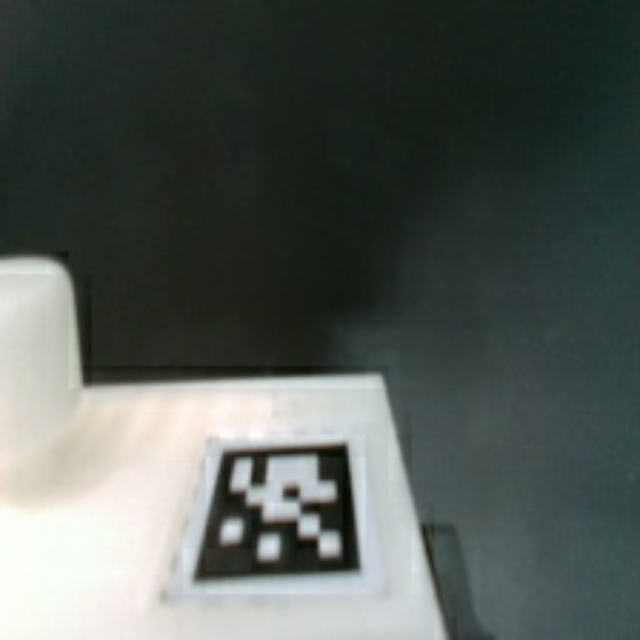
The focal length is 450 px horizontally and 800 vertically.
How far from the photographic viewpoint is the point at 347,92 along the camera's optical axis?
0.10 m

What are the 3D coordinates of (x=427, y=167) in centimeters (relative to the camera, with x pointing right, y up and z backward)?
(2.4, 2.0, -10.6)

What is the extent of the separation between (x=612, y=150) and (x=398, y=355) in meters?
0.06

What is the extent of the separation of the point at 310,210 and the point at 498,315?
0.05 metres

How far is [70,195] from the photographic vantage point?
0.10m

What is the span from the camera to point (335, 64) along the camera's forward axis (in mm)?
102

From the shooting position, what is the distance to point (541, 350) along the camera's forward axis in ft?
0.38

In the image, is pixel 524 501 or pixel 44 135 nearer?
pixel 44 135

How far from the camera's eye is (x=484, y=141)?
0.11 meters

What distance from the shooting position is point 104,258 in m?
0.11

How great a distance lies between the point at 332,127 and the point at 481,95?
3.5cm

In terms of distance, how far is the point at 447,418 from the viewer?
11.6cm

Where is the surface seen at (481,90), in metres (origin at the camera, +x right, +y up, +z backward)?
(0.036, 0.029, -0.104)

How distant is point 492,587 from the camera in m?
0.12

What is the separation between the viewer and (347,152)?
0.10 metres

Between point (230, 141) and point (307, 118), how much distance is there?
0.02 metres

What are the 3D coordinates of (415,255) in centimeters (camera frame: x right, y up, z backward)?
(2.2, 0.8, -10.9)
